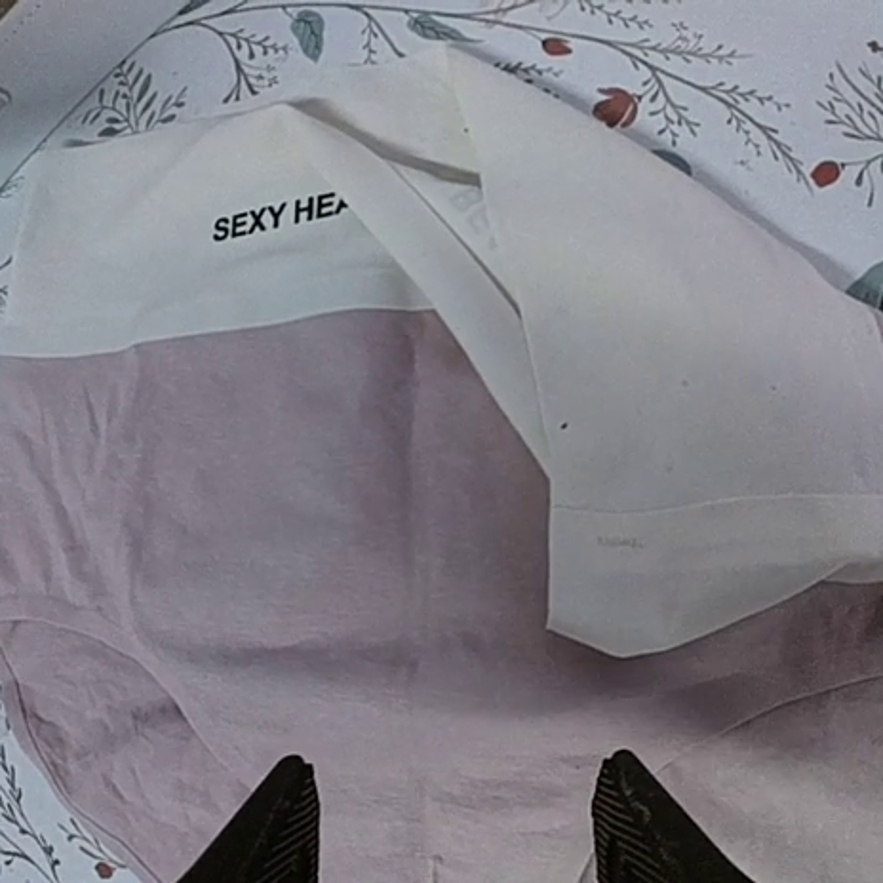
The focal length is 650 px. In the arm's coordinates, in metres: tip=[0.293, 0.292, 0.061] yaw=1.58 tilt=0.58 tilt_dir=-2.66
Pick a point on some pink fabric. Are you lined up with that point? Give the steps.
Pink fabric: pixel (252, 547)
Spot straight below the gripper: (517, 695)
Error right in the image ≈ -0.068 m
Error up in the image ≈ 0.034 m
Image right, in the arm's axes = (cos(yaw), sin(yaw)) = (cos(1.58), sin(1.58)) = (-0.009, 1.000)
Image up, in the arm's axes = (-sin(yaw), cos(yaw)) = (-1.000, -0.009)
Move = error right × image right + error up × image up = -0.068 × (-0.009, 1.000) + 0.034 × (-1.000, -0.009) = (-0.033, -0.068) m
New position = tip + move = (0.293, 0.292) + (-0.033, -0.068) = (0.260, 0.224) m
Length of the move = √((-0.033)² + (-0.068)²) = 0.076 m
Lined up (within 0.02 m)? 0.076 ≥ 0.02, so no
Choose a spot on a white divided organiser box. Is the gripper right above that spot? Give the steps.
White divided organiser box: pixel (16, 75)
Spot straight below the gripper: (517, 695)
Error right in the image ≈ -0.155 m
Error up in the image ≈ 0.190 m
Image right, in the arm's axes = (cos(yaw), sin(yaw)) = (cos(1.58), sin(1.58)) = (-0.009, 1.000)
Image up, in the arm's axes = (-sin(yaw), cos(yaw)) = (-1.000, -0.009)
Move = error right × image right + error up × image up = -0.155 × (-0.009, 1.000) + 0.190 × (-1.000, -0.009) = (-0.189, -0.157) m
New position = tip + move = (0.293, 0.292) + (-0.189, -0.157) = (0.104, 0.135) m
Length of the move = √((-0.189)² + (-0.157)²) = 0.246 m
Lined up (within 0.02 m)? 0.246 ≥ 0.02, so no
